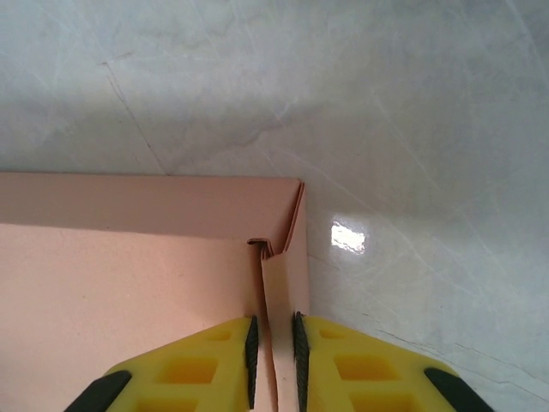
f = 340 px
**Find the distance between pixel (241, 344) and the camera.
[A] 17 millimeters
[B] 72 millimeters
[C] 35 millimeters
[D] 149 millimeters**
B

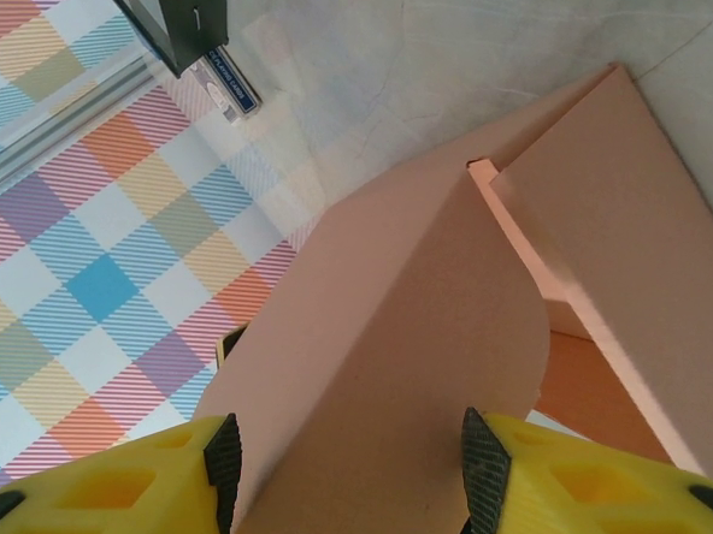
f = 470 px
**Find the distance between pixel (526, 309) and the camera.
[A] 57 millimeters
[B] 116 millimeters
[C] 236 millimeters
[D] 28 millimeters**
B

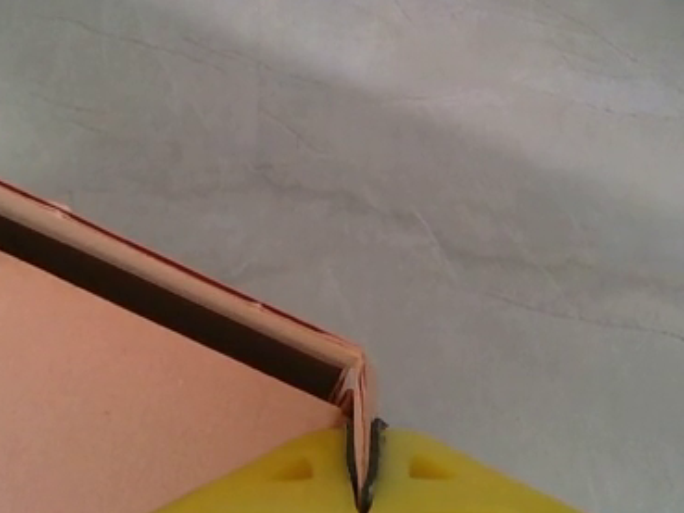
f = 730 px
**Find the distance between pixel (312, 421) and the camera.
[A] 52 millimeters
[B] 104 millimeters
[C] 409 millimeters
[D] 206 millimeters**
B

